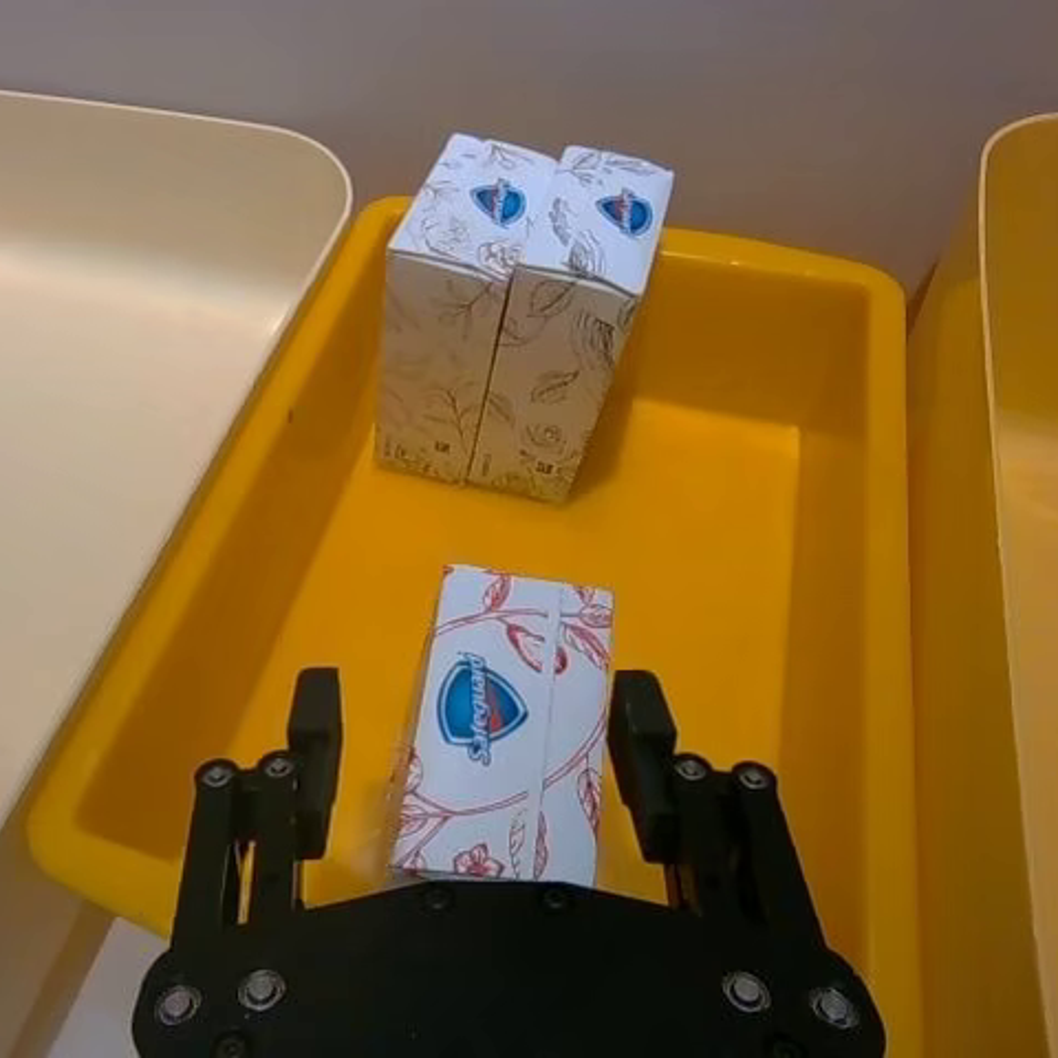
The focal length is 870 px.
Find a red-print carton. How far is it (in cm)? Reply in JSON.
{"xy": [499, 752], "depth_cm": 15.2}
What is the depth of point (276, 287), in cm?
36.8
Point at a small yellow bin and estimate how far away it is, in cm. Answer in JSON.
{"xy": [752, 247], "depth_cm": 28.4}
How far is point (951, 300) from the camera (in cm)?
23.1
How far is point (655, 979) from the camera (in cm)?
10.8
